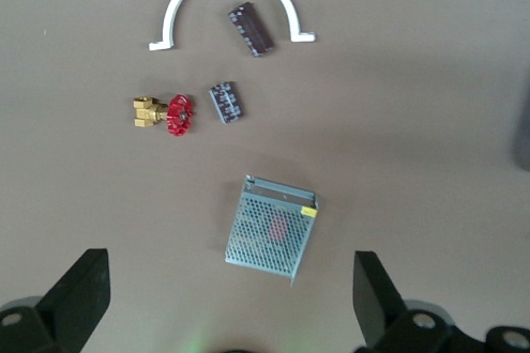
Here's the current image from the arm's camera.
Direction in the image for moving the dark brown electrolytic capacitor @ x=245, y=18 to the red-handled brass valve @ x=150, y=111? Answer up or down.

Down

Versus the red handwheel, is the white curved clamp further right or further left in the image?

Right

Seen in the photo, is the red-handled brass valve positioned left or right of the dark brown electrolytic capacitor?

Left

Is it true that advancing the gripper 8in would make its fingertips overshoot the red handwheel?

No

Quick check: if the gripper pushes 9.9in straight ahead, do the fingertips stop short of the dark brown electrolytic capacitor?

Yes

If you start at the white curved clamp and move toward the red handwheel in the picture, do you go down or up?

Down

